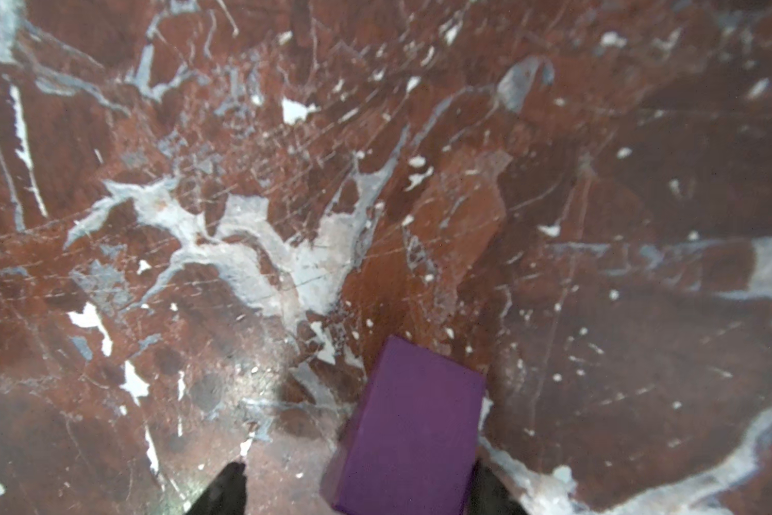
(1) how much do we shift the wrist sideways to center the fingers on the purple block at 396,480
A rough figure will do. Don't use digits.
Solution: Right twelve millimetres
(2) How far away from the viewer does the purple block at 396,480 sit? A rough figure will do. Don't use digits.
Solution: Eighty millimetres
